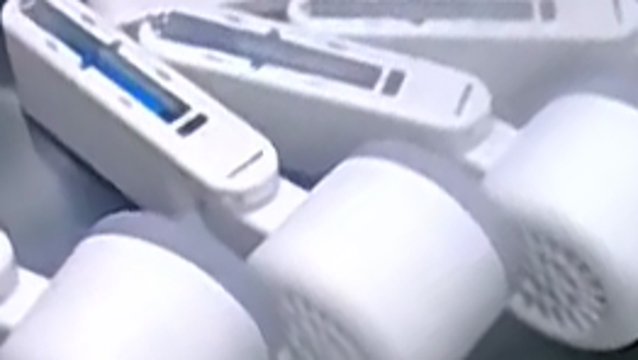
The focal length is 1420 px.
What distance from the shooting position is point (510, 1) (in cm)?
41.6

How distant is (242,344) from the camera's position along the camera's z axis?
35.6cm

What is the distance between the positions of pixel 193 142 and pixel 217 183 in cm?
1.7

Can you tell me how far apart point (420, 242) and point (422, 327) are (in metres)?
0.022

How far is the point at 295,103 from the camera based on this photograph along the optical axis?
400mm

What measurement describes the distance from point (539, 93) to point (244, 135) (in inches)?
3.39

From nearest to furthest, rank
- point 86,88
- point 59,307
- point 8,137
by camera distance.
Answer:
1. point 59,307
2. point 86,88
3. point 8,137

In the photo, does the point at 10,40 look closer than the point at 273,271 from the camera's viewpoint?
No

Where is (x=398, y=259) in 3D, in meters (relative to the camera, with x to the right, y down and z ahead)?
(0.020, 0.020, 0.364)

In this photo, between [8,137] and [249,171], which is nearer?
[249,171]

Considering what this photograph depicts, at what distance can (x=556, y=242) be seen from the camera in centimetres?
36.5

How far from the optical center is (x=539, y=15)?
41.5cm

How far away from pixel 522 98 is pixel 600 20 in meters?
0.038

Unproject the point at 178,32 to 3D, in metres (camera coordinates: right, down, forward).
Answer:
(-0.040, -0.043, 0.410)

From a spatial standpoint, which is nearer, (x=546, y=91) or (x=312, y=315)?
(x=312, y=315)

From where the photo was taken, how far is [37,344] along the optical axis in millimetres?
348

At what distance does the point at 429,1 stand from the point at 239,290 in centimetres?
11.6

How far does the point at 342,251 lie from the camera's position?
36.5cm

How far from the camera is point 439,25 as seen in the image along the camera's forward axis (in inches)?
16.24

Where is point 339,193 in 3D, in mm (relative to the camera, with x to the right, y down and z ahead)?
(5, 4, 375)

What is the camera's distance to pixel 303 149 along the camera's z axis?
1.305ft

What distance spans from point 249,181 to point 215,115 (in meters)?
0.024

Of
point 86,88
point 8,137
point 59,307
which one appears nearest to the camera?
point 59,307
